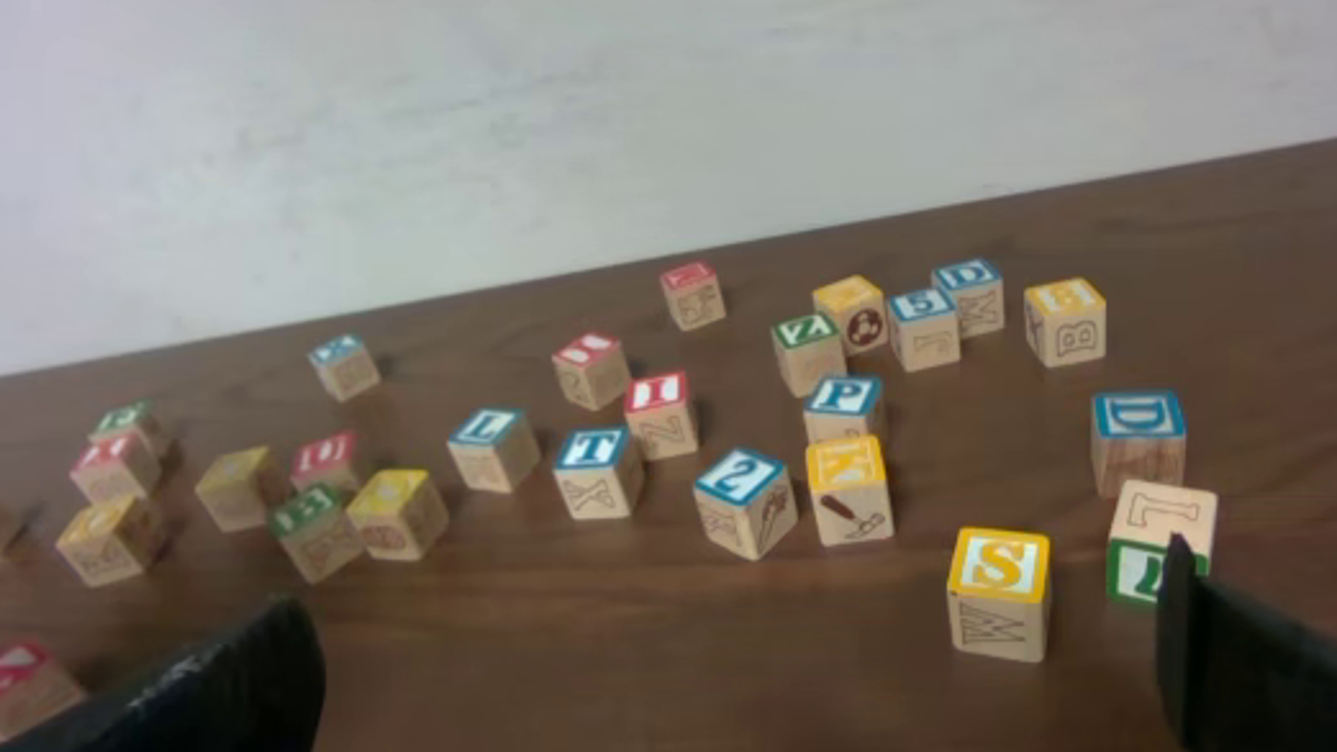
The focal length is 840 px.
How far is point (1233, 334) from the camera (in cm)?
39.9
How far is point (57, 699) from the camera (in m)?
0.341
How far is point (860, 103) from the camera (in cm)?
56.8
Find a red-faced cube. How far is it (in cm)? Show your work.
Position in the image: (660, 414)
Endpoints: (652, 377), (668, 455)
Apparent size = √((668 - 652)² + (455 - 377)²) = 80 px
Real size ≈ 3.9 cm
Depth = focal length · real size / apparent size = 840 · 3.9 / 80 = 41.0 cm
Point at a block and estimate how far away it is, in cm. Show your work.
Position in the image: (1002, 558)
Endpoints: (994, 656), (1005, 533)
Apparent size = √((1005 - 994)² + (656 - 533)²) = 123 px
Real size ≈ 4.1 cm
Depth = focal length · real size / apparent size = 840 · 4.1 / 123 = 28.0 cm
